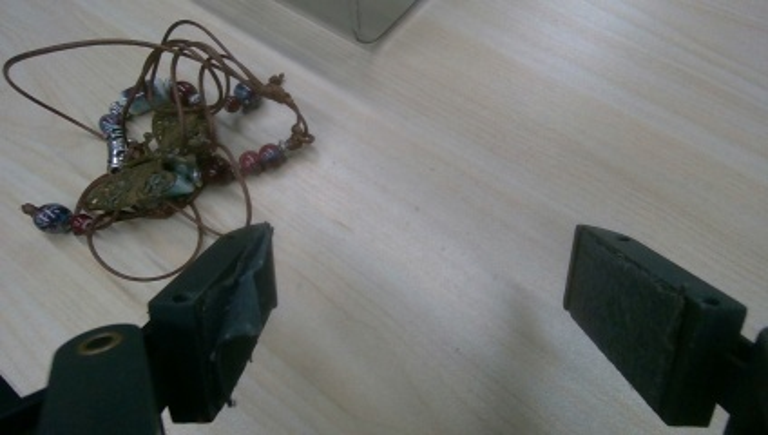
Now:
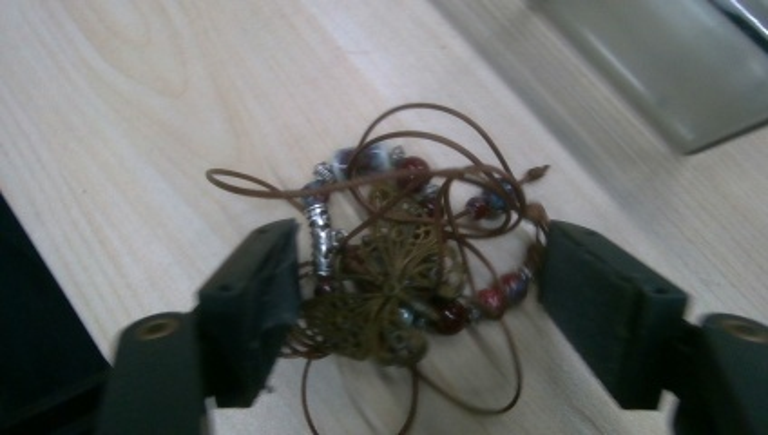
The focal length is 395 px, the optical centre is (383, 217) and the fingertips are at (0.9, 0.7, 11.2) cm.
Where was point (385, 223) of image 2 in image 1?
[159, 117]
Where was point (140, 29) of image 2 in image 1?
out of view
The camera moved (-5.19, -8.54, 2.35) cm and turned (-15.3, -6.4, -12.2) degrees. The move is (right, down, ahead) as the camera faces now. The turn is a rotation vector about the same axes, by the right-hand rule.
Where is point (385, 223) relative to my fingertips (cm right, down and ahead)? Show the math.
Same point in image 1: (159, 117)
Lens distortion: small
With the camera's turn undone = (159, 117) rotated by (15.3, 6.4, 12.2) degrees = (229, -43)
Shift in y = -43 − 223 = -266 px
Pixels from centre = -43 − 217 = -260 px
Depth = (focal length × move down − pixels from centre × move ahead) ÷ shift = (395 × (-8.54) − (-260) × 2.35) ÷ (-266) = (-3373.3 − (-611)) ÷ (-266) = -2762.3 ÷ (-266) = 10.4 cm
Right of the camera = (x − centre x) × depth ÷ focal length = (385 − 383) × 10.4 ÷ 395 = 0.1 cm
Down from the camera = (y − centre y) × depth ÷ focal length = (223 − 217) × 10.4 ÷ 395 = 0.2 cm
From the fingertips = (right, down, depth) − fingertips = (0.1, 0.2, 10.4) − (0.9, 0.7, 11.2) = (-0.8, -0.5, -0.8) cm
Would closing now pinch that exact spot? yes
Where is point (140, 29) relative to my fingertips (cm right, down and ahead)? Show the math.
Same point in image 1: out of view, so can't triangulate
Depth by eye ≈ 12.7 cm
Right of the camera = (x − centre x) × depth ÷ focal length = (140 − 383) × 12.7 ÷ 395 = -7.8 cm
Down from the camera = (y − centre y) × depth ÷ focal length = (29 − 217) × 12.7 ÷ 395 = -6.0 cm
From the fingertips = (right, down, depth) − fingertips = (-7.8, -6.0, 12.7) − (0.9, 0.7, 11.2) = (-8.7, -6.7, 1.5) cm
Would closing now pinch that exact spot? no
